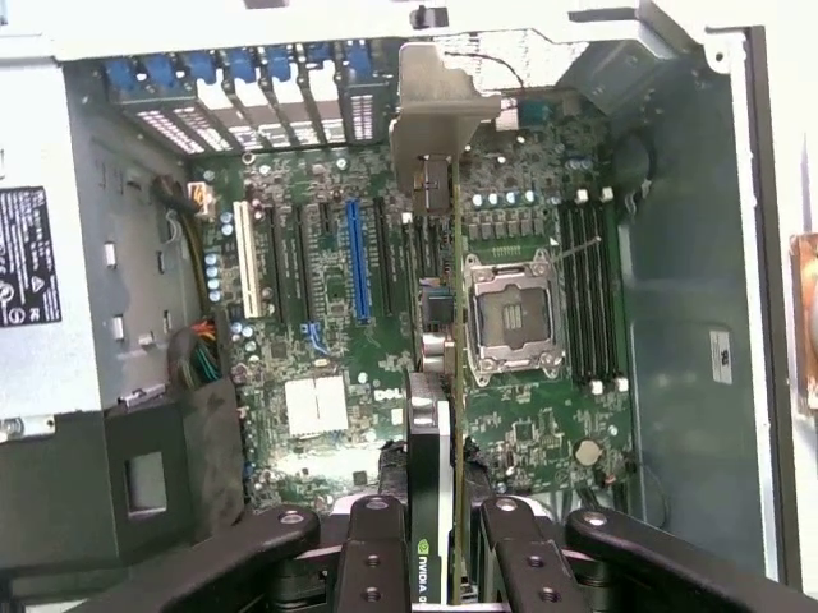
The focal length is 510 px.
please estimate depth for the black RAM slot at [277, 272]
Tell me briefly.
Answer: It's 37.8 centimetres away.
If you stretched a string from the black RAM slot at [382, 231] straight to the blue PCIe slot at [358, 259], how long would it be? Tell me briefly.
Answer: Roughly 2.8 centimetres.
